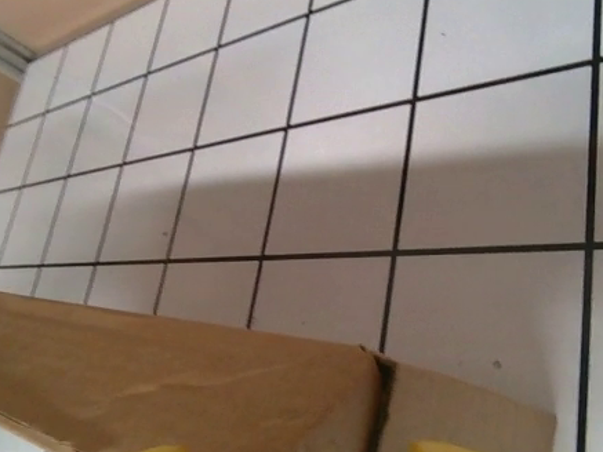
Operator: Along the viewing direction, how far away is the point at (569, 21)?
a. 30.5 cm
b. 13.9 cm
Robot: a
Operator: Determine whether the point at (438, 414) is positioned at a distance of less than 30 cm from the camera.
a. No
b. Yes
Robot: b
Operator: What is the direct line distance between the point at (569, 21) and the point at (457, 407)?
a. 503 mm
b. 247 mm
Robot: b
